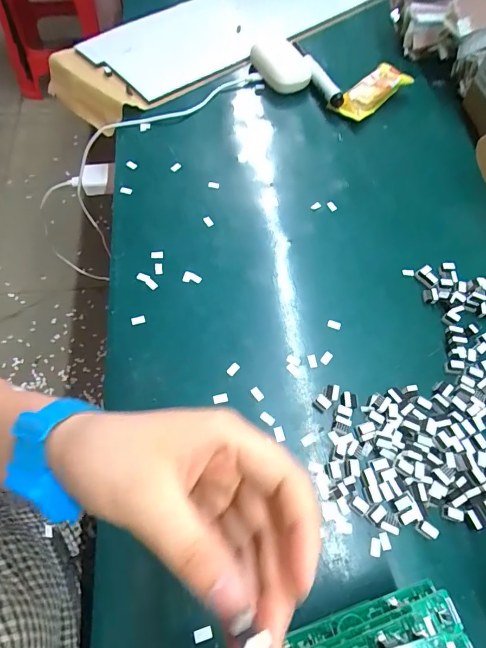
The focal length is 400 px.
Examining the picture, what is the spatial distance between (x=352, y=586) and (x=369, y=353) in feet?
0.59

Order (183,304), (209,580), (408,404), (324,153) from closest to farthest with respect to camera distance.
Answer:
(209,580) → (408,404) → (183,304) → (324,153)

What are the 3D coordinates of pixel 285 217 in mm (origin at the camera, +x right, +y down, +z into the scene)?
(44, -111, 416)

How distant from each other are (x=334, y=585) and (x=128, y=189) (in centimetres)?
40.0

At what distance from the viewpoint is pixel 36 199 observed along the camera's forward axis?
4.022 ft

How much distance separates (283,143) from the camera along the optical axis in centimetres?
46.3

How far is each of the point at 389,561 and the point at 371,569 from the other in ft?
0.05

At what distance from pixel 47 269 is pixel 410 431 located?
3.536ft

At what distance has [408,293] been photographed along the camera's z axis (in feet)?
1.29

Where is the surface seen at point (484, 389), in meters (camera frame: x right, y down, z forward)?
(0.206, 0.056, 0.340)

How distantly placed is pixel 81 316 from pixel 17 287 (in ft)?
0.68

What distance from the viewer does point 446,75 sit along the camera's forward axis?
0.55 metres

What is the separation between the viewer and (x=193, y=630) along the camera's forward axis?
260mm

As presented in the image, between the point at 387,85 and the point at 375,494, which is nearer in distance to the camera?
the point at 375,494

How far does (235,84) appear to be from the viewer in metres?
0.52

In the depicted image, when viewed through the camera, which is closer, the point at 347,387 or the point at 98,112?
the point at 347,387

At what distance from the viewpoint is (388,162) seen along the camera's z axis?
48.1cm

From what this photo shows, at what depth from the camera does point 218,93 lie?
0.51m

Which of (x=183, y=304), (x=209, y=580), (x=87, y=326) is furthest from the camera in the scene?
(x=87, y=326)

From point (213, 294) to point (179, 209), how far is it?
0.359ft

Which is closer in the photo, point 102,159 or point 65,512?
point 65,512

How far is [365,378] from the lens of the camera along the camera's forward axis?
0.34 m

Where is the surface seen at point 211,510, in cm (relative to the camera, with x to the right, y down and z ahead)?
(-1.4, 8.5, 18.1)
